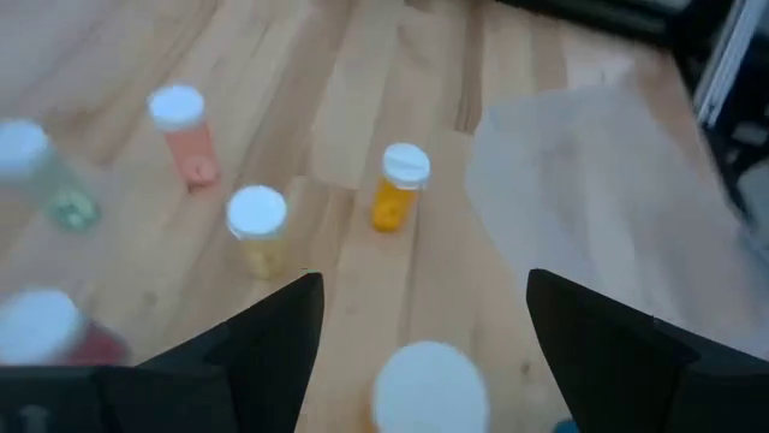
If the image were flipped only top to bottom, which side of the white cap at (257,203) would the yellow-pill bottle at (404,158) be on, right or left?
Right
Project the centers of the yellow-pill bottle at (404,158) and the white cap at (257,203) onto the image's horizontal axis. Which end of the resulting interval, right or left, comes from the yellow-pill bottle at (404,158)?
Right
